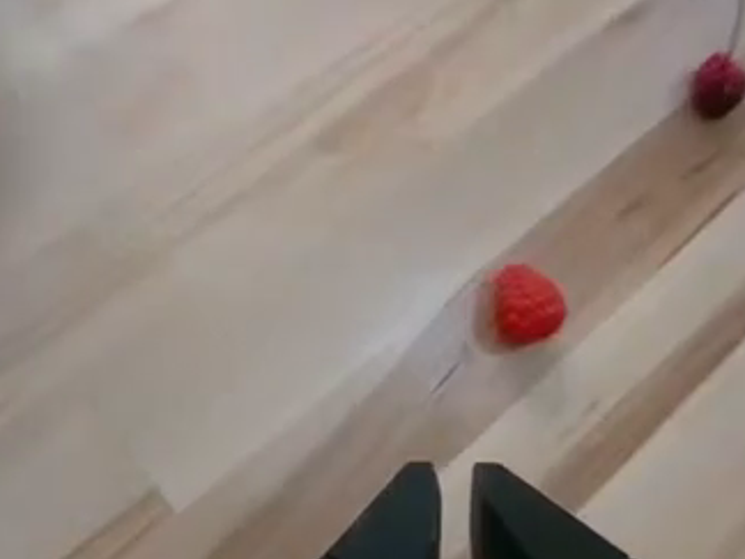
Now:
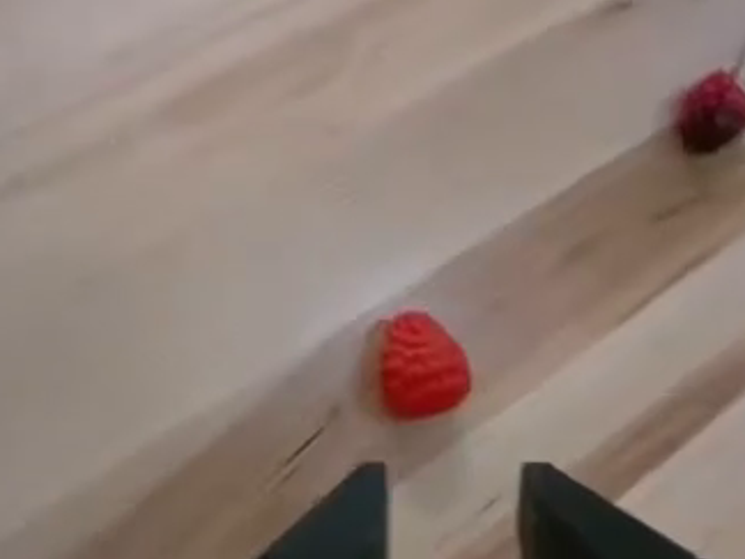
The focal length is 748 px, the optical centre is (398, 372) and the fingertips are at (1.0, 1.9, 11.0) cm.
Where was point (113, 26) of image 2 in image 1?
[264, 91]
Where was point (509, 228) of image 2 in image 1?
[574, 197]
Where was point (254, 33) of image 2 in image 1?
[362, 82]
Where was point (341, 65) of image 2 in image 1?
[427, 97]
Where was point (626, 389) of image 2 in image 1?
[684, 309]
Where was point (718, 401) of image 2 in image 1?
out of view
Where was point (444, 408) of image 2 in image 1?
[546, 336]
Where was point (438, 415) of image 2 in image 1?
[542, 342]
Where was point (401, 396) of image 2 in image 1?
[517, 325]
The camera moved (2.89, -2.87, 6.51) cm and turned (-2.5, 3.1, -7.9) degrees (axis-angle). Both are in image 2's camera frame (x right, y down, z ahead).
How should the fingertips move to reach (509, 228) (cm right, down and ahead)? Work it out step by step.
Match in image 1: (574, 197)
Lens distortion: small
Without the rotation = (574, 197) rotated by (2.5, -3.1, 7.9) degrees = (558, 188)
Disparity in x = 558 − 509 = 49 px
Pixels from centre = 558 − 398 = 160 px
Depth = (focal length × move right − pixels from centre × move ahead) / disparity = (748 × 2.89 − 160 × 6.51) / 49 = (2161.72 − 1041.6) / 49 = 1120.12 / 49 = 22.9 cm
Right of the camera = (x − centre x) × depth / focal length = (509 − 398) × 22.9 / 748 = 3.4 cm
Down from the camera = (y − centre y) × depth / focal length = (228 − 372) × 22.9 / 748 = -4.4 cm
From the fingertips = (right, down, depth) − fingertips = (3.4, -4.4, 22.9) − (1.0, 1.9, 11.0) = (2.4, -6.3, 11.9) cm
Between the fingers? no
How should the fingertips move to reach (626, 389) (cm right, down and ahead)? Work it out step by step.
Match in image 1: (684, 309)
Lens distortion: small
Without the rotation = (684, 309) rotated by (2.5, -3.1, 7.9) degrees = (648, 314)
Disparity in y = 314 − 389 = -75 px
Pixels from centre = 314 − 372 = -58 px
Depth = (focal length × move down − pixels from centre × move ahead) / disparity = (748 × (-2.87) − (-58) × 6.51) / (-75) = (-2146.76 − (-377.58)) / (-75) = -1769.18 / (-75) = 23.6 cm
Right of the camera = (x − centre x) × depth / focal length = (626 − 398) × 23.6 / 748 = 7.2 cm
Down from the camera = (y − centre y) × depth / focal length = (389 − 372) × 23.6 / 748 = 0.5 cm
From the fingertips = (right, down, depth) − fingertips = (7.2, 0.5, 23.6) − (1.0, 1.9, 11.0) = (6.2, -1.4, 12.6) cm
Between the fingers? no
